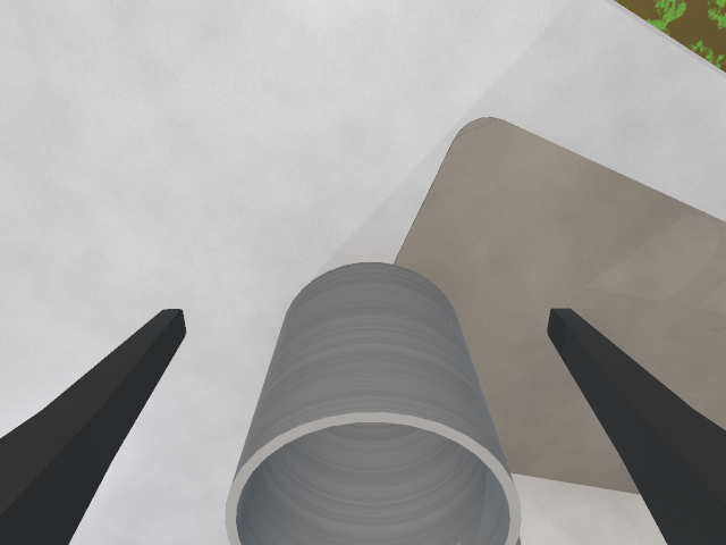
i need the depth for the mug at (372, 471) 20.0 cm
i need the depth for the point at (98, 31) 16.9 cm
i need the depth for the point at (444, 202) 19.2 cm
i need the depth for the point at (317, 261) 20.4 cm
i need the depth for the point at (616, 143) 18.3 cm
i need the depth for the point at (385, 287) 18.0 cm
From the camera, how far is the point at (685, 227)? 19.5 cm
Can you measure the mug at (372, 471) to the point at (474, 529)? 5.6 cm
